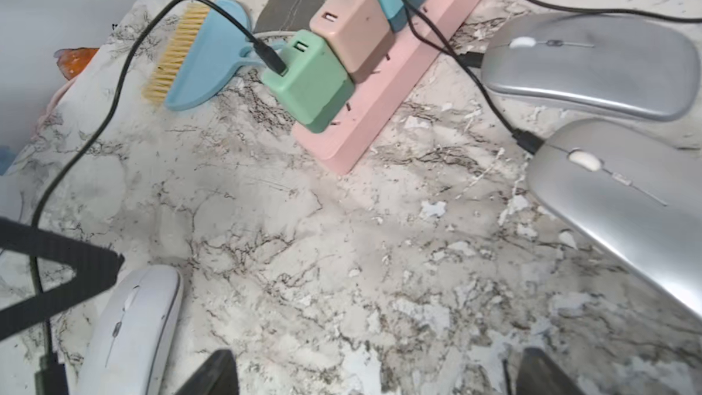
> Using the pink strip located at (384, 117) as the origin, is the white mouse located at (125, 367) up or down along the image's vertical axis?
down
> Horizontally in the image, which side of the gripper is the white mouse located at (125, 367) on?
left
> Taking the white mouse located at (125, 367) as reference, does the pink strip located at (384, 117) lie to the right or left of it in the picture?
right
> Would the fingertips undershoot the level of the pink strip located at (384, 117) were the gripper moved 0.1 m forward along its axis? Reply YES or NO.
YES
